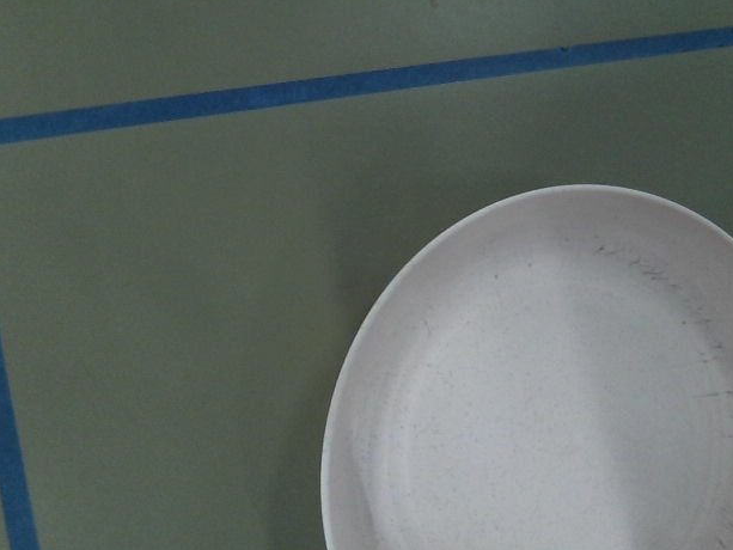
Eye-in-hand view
**Question:** please estimate depth for the point at column 311, row 108
Measure in cm. Just the number.
**Answer:** 24.4

**Question:** From the viewpoint of this shot, is the point at column 584, row 459 under 60 cm away? Answer yes or no.
**Answer:** Yes.

**Question:** how far away is the point at column 487, row 227 from the camera in this shot
Measure in cm. Just the number.
**Answer:** 23.1

**Question:** How much distance lies between the point at column 487, row 227 and the point at column 560, row 188, point to point (cm)? Just the number.
**Answer:** 3.4

**Question:** What depth would a depth sensor at the camera report for the point at column 482, row 499 (cm)? Just the number.
**Answer:** 24.1

**Question:** I'm wondering how far the point at column 482, row 499 is from the point at column 584, row 459. Measure in cm. Just the number.
**Answer:** 5.1

**Question:** distance camera the point at column 160, row 60
Measure in cm. Just the number.
**Answer:** 23.3

**Question:** What is the true 3D distance from the point at column 160, row 60 to the point at column 311, row 108 (cm)? Just the number.
**Answer:** 6.6

